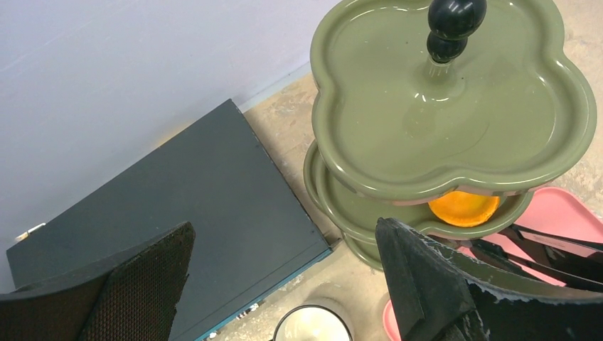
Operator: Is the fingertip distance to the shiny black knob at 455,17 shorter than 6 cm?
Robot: No.
